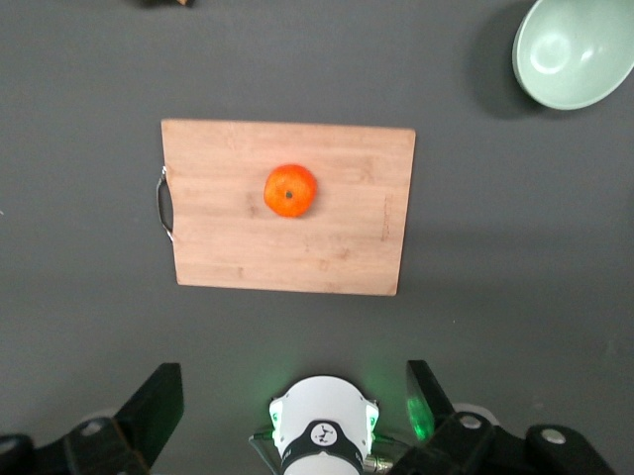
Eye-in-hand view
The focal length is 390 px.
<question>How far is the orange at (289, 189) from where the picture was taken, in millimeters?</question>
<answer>Roughly 464 millimeters from the viewpoint.</answer>
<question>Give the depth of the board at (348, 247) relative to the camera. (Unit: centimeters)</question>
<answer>That's 54.6 centimeters.</answer>
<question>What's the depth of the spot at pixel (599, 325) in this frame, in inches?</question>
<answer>Estimated at 23.1 inches.</answer>
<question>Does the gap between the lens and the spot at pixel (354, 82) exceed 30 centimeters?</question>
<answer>yes</answer>
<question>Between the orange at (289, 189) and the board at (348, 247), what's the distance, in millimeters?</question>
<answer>About 133 millimeters, straight-line.</answer>
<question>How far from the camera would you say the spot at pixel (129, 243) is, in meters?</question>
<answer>0.564 meters.</answer>
